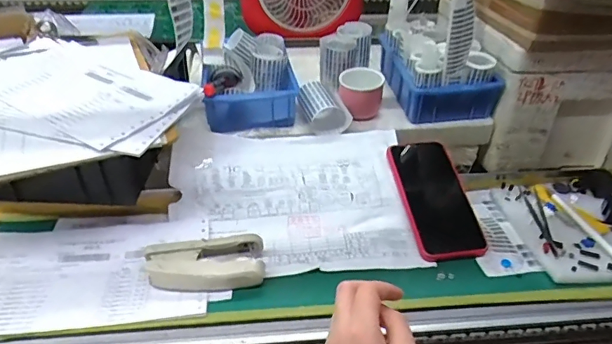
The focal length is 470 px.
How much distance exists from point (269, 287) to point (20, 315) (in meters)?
0.233

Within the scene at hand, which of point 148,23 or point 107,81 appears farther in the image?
point 148,23

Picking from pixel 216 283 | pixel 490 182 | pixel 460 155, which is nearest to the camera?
pixel 216 283

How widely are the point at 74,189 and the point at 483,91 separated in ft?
1.754

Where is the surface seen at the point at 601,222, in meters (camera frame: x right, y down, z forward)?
(0.351, 0.060, 0.563)

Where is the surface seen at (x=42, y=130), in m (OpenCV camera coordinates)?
(-0.268, -0.042, 0.483)

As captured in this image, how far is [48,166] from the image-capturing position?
0.447 meters

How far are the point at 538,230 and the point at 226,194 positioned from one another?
0.362 m

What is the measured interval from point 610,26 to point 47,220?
71.2 cm

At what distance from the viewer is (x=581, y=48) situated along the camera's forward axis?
61.6 cm

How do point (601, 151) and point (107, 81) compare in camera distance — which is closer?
point (107, 81)

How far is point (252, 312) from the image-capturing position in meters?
0.451

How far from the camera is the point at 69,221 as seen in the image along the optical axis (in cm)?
54.7

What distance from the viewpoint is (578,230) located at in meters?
0.547

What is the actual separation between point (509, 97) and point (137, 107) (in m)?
0.489

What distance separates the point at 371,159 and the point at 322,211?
105 mm

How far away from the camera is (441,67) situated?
0.632 meters

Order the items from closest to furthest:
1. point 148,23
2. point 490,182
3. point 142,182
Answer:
point 142,182 → point 490,182 → point 148,23

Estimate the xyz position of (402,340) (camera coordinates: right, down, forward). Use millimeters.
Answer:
(71, 123, 349)

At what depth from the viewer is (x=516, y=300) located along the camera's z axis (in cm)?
47.3

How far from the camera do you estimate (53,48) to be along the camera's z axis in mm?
623

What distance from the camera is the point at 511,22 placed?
636 mm

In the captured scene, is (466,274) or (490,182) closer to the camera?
(466,274)
